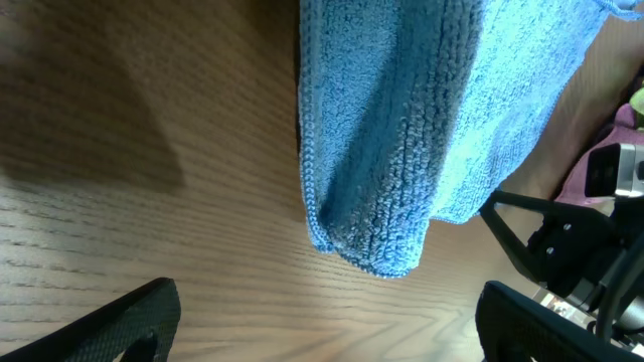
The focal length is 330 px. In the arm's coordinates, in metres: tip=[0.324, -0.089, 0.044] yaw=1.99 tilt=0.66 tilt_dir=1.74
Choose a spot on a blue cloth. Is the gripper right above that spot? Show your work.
Blue cloth: at (435, 75)
Spot straight below the gripper: (237, 199)
Offset right in the picture ≈ 0.064 m
Offset up in the picture ≈ 0.048 m
Picture right, in the arm's axes = (cos(yaw), sin(yaw)) = (cos(1.99), sin(1.99)) = (-0.407, 0.913)
Picture up, in the arm's axes = (-sin(yaw), cos(yaw)) = (-0.913, -0.407)
Move = offset right × picture right + offset up × picture up = 0.064 × (-0.407, 0.913) + 0.048 × (-0.913, -0.407) = (-0.070, 0.039) m
Target = tip + move = (0.324, -0.089) + (-0.070, 0.039) = (0.254, -0.050) m
Distance to move = √((-0.070)² + 0.039²) = 0.080 m
Lined up (within 0.02 m)? 0.080 ≥ 0.02, so no
